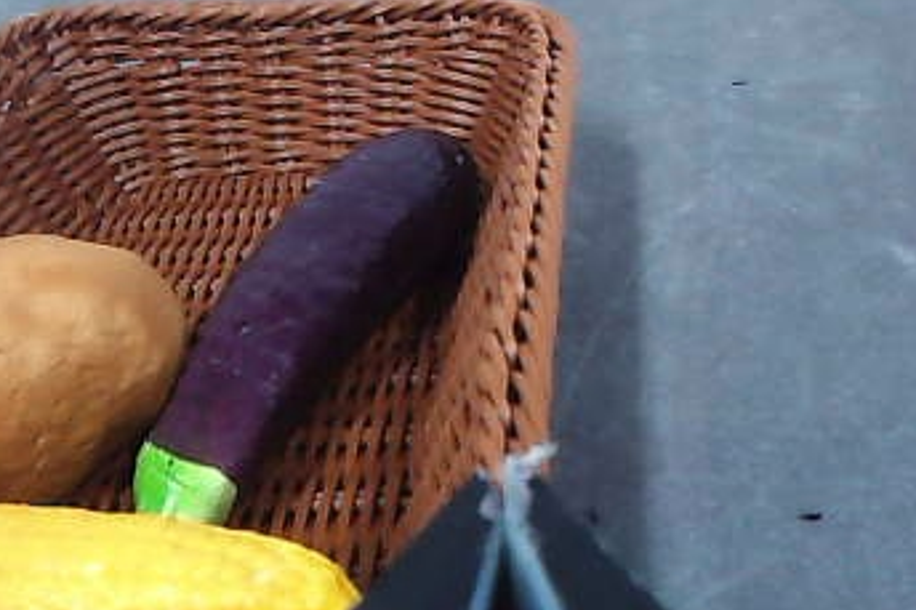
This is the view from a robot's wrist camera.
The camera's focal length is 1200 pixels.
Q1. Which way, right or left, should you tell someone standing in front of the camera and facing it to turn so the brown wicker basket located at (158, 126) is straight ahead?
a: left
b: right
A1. b

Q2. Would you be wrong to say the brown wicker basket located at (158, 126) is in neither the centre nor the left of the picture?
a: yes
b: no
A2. a

